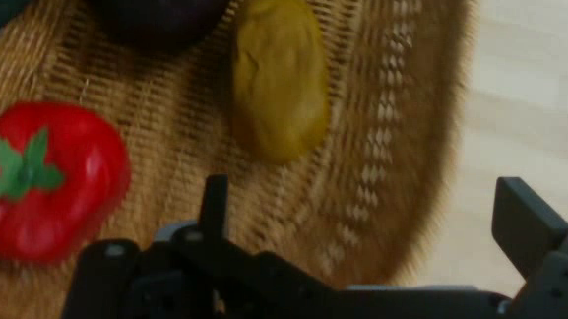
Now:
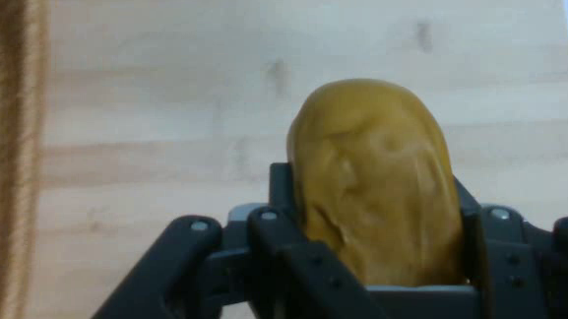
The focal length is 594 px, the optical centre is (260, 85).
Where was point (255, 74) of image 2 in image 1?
out of view
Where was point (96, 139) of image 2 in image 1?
hidden
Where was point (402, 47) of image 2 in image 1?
out of view
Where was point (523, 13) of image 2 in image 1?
out of view
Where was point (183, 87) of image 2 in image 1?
[533, 48]
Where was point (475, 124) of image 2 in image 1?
out of view
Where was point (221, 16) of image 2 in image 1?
out of view
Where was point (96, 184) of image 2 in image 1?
hidden
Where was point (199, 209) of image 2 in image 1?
[533, 168]
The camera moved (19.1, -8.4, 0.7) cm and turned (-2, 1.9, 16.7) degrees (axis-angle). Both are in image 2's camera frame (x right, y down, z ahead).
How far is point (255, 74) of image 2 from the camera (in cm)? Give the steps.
Match in image 1: out of view, so can't triangulate
Depth ≈ 37.7 cm
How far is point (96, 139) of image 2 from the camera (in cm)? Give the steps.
Match in image 1: hidden, so can't triangulate
Depth ≈ 36.3 cm
